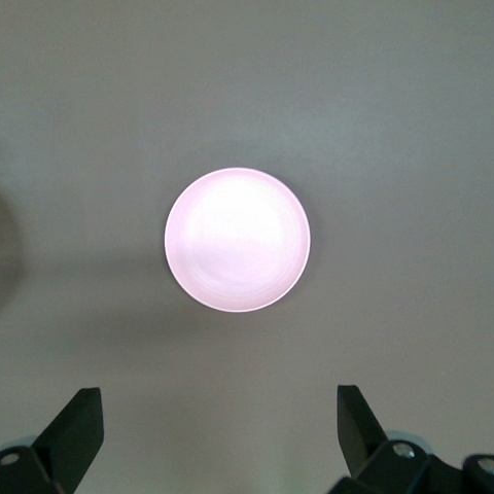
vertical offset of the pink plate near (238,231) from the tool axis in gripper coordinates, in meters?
0.038 metres up
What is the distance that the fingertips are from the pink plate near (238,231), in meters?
0.402 metres
